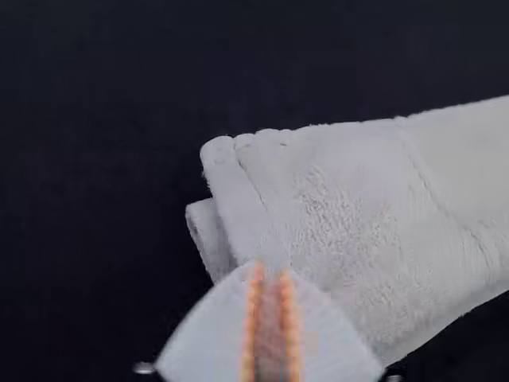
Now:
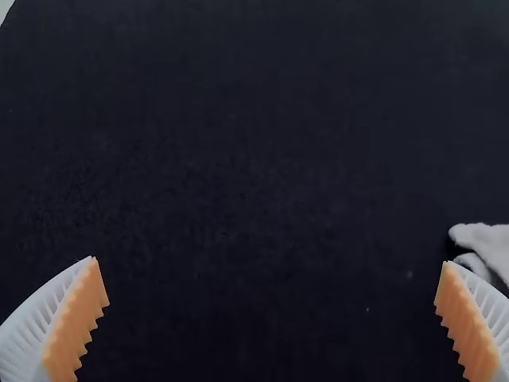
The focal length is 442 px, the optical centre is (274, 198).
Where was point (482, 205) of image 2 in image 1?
[434, 81]
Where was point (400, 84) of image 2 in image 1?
out of view
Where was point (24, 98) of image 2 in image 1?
out of view
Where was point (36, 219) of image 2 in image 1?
out of view
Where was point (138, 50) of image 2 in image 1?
out of view
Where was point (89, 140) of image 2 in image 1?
out of view
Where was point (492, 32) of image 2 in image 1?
out of view
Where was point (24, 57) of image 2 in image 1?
out of view
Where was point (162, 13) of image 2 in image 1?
out of view
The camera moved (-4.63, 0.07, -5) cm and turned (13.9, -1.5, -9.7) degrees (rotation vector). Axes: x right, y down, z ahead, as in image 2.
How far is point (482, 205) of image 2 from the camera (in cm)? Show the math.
Same point in image 1: (434, 81)
Lens distortion: too large to triangulate
Estimated depth ≈ 28.1 cm
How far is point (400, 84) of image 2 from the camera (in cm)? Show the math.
Same point in image 1: out of view, so can't triangulate
Estimated depth ≈ 34.3 cm
